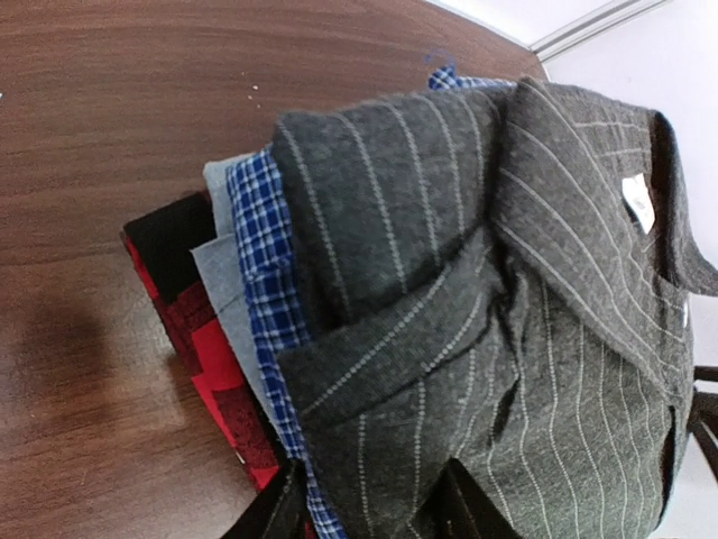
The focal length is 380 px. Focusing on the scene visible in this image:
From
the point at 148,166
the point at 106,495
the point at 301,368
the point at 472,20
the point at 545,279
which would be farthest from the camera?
the point at 472,20

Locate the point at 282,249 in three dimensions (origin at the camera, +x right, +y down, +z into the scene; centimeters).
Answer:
(-2.2, -0.8, 9.6)

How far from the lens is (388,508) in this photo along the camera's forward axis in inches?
2.99

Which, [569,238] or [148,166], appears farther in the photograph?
[148,166]

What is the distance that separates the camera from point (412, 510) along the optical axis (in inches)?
3.03

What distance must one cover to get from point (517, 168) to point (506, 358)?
0.050m

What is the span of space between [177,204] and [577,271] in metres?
0.151

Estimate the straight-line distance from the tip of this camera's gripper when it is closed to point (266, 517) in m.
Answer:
0.037

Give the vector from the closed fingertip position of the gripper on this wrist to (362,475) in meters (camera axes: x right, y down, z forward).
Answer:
(-0.002, -0.010, -0.018)

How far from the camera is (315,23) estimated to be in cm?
22.4

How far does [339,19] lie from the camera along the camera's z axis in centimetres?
23.8

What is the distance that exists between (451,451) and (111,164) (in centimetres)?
17.6

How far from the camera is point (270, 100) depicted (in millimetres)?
195

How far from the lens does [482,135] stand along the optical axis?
0.088 meters

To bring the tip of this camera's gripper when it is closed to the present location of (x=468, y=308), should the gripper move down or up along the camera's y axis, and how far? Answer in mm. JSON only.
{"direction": "up", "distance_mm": 47}

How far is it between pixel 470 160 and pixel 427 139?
0.013m

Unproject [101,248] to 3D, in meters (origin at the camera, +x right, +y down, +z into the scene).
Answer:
(-0.115, -0.014, 0.135)

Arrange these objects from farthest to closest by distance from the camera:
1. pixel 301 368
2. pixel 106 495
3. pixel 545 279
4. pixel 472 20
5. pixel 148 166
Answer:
1. pixel 472 20
2. pixel 148 166
3. pixel 106 495
4. pixel 545 279
5. pixel 301 368

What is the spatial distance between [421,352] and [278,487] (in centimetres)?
4.5

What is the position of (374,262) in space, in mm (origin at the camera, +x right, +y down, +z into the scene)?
(1, -4, 78)

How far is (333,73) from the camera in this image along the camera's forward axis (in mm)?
225

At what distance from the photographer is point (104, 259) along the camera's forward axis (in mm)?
135

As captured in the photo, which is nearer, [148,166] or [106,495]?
[106,495]

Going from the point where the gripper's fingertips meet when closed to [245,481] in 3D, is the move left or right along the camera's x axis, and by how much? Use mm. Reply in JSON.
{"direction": "left", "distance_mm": 59}

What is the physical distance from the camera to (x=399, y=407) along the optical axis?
0.248ft

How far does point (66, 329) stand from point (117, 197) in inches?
2.45

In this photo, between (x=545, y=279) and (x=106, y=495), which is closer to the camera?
(x=545, y=279)
